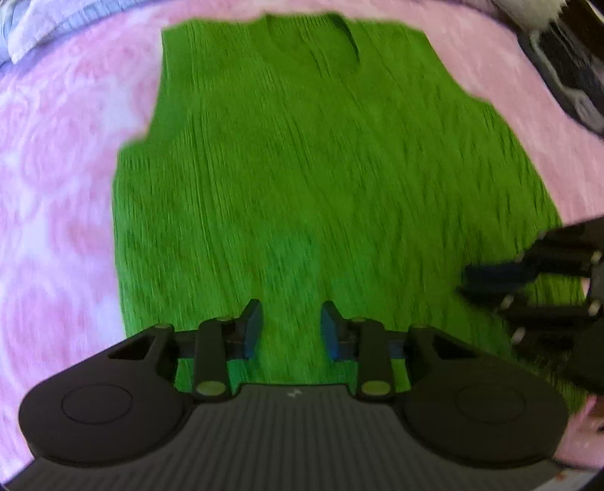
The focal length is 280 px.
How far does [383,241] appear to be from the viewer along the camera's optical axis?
0.625ft

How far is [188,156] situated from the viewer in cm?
20.1

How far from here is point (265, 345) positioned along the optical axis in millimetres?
170

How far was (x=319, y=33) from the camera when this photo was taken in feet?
0.821

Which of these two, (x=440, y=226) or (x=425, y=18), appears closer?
(x=440, y=226)

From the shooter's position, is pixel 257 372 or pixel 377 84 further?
pixel 377 84

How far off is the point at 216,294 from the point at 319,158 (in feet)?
0.402

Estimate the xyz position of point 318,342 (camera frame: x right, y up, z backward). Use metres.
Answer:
(0.015, -0.063, -0.175)

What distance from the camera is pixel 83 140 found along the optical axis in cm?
20.8

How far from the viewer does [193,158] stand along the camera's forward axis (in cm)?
20.1

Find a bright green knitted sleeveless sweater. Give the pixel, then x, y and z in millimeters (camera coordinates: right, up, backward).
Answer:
(302, 181), at (5, 45, -199)

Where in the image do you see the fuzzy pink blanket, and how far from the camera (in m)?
[56,189], 0.191 m

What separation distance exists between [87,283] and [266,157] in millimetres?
171

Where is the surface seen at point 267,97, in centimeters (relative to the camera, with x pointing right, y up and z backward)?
(-2.3, 12.6, -21.9)

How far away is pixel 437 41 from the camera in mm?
326

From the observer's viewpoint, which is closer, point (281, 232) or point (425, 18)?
point (281, 232)

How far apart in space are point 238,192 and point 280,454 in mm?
174

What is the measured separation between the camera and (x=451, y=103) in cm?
23.5

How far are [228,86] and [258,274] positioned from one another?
170mm
